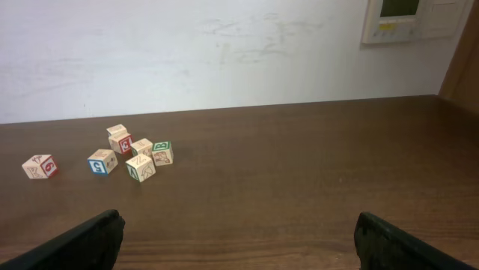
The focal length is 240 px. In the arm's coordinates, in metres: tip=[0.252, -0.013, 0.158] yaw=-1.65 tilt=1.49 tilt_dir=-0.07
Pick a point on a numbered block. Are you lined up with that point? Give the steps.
Numbered block: at (40, 168)
Spot straight below the gripper: below the image
Gap right in the image ≈ -0.336 m
Gap up in the image ≈ 0.251 m
Image right, in the arm's axes = (cos(yaw), sin(yaw)) = (cos(-1.65), sin(-1.65)) = (-0.079, -0.997)
Image up, in the arm's axes = (-sin(yaw), cos(yaw)) = (0.997, -0.079)
Move = gap right · image right + gap up · image up = -0.336 · (-0.079, -0.997) + 0.251 · (0.997, -0.079) = (0.277, 0.315) m
Goal = tip + move = (0.252, -0.013) + (0.277, 0.315) = (0.529, 0.302) m
Length of the move = √(0.277² + 0.315²) = 0.419 m
Lined up (within 0.02 m)? 0.419 ≥ 0.02, so no
